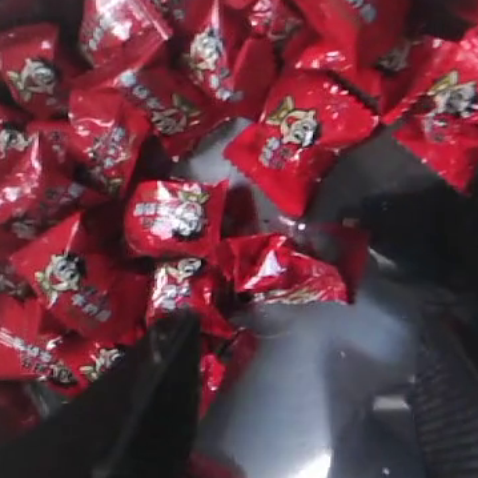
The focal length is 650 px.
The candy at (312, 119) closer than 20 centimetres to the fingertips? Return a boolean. true
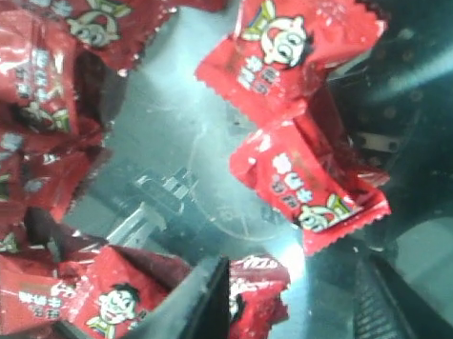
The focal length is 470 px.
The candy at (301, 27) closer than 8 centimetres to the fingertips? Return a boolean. true
